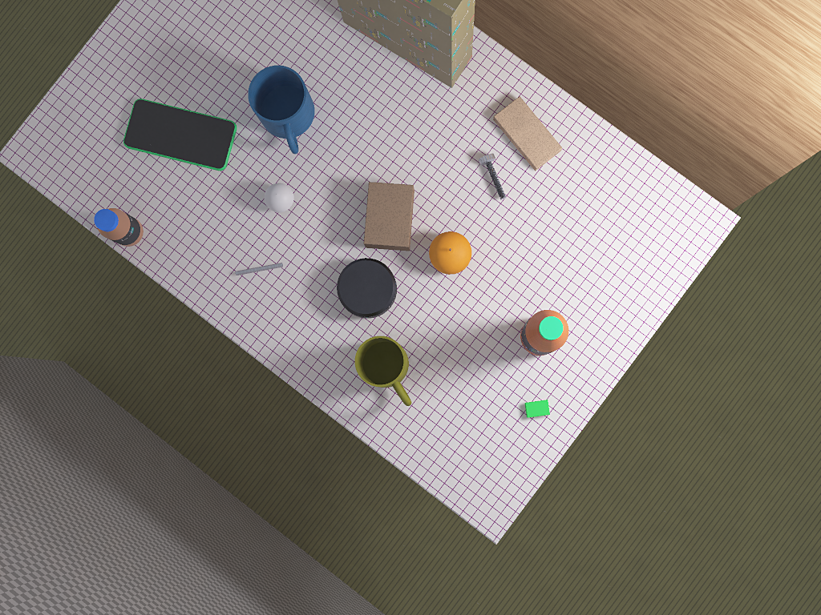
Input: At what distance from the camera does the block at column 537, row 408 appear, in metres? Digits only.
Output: 1.48
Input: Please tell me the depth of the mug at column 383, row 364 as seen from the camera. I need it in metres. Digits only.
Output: 1.50
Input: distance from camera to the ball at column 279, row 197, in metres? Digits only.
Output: 1.49
